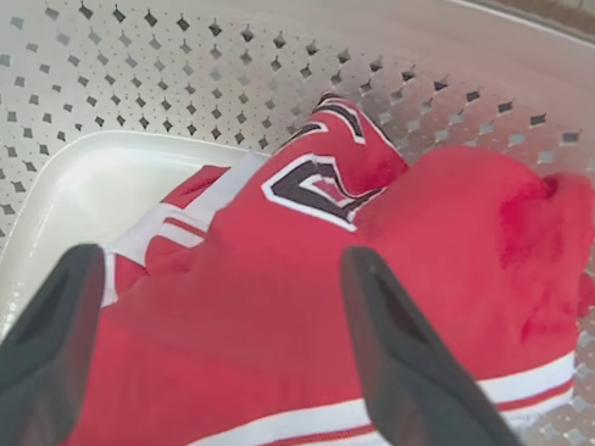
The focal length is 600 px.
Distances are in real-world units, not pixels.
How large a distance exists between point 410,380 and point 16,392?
49 mm

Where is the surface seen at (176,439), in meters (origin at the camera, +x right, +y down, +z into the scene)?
(-0.034, 0.061, 0.167)

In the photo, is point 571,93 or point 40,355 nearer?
point 40,355

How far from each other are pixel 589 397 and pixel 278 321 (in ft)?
0.344

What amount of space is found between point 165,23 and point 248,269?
0.104m

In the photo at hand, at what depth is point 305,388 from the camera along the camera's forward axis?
159mm

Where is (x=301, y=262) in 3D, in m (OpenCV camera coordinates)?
(0.001, 0.012, 0.174)

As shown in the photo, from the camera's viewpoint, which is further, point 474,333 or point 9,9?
point 9,9

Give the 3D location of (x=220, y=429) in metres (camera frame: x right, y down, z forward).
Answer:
(-0.021, 0.057, 0.163)

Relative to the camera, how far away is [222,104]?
0.829ft

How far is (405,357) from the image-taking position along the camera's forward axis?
3.12 inches

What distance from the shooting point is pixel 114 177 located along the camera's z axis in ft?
0.890

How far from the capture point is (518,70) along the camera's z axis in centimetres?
19.9

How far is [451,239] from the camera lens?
16.9 centimetres

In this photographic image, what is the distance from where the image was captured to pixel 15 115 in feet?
0.808

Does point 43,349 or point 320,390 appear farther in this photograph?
point 320,390

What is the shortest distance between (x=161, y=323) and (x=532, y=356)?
0.103 meters

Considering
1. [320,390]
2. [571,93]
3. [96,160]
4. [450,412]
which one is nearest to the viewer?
[450,412]

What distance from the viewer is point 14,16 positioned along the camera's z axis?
20.9 centimetres

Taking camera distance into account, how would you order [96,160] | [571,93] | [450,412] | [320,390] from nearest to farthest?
[450,412], [320,390], [571,93], [96,160]

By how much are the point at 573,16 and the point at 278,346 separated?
125 millimetres

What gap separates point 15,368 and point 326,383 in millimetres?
98

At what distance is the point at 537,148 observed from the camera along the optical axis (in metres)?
0.217
